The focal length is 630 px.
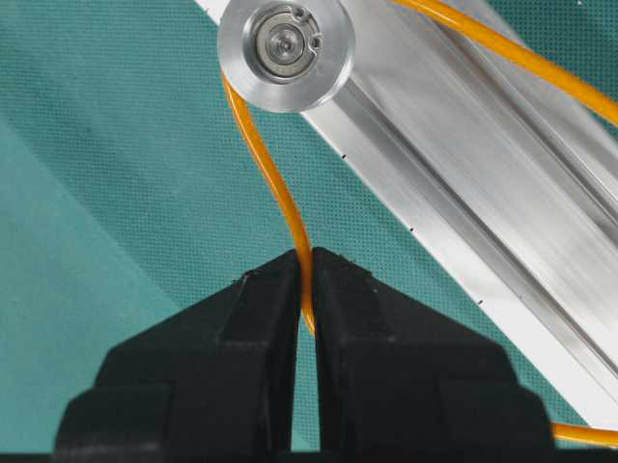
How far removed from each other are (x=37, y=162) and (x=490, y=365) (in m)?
0.214

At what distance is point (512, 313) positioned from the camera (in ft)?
0.624

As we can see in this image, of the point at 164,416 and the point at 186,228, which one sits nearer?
the point at 164,416

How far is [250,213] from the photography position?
0.757 ft

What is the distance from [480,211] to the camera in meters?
0.188

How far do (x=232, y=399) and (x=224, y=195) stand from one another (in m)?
0.164

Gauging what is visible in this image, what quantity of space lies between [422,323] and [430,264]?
0.428 ft

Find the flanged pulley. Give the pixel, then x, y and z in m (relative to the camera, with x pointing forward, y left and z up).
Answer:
[286, 40], at (0.151, 0.004, 0.048)

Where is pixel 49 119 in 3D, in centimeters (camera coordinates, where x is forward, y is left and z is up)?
(23.9, 9.7, 4.7)

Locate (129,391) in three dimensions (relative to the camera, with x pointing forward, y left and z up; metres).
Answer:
(0.072, 0.020, -0.017)

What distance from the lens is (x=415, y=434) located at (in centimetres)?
6.8

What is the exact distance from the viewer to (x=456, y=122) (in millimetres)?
184

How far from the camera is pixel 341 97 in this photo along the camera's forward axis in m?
0.190

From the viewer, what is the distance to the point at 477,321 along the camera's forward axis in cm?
22.2

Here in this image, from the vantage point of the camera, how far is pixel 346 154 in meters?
0.193

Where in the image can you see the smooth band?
[270,173]

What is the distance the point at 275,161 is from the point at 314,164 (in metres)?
0.014

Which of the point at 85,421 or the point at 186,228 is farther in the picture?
the point at 186,228

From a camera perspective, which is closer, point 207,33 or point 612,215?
point 612,215
